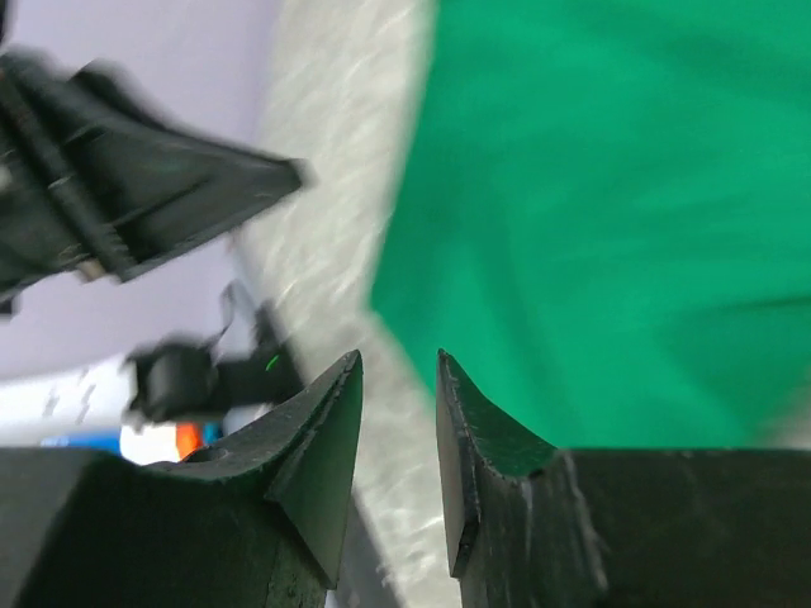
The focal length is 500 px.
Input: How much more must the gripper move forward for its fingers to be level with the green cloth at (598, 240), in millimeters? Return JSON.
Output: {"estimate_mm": 64}
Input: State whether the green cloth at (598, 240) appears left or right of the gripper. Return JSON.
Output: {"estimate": "right"}
